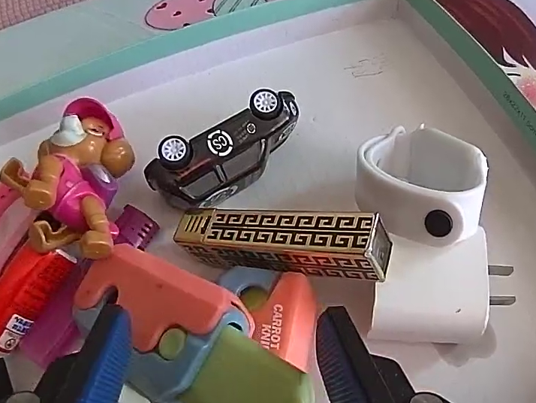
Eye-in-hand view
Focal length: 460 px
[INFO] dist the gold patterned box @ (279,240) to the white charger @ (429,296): 5 centimetres
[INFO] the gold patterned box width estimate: 2 centimetres
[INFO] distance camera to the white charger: 14 centimetres
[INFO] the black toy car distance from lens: 19 centimetres
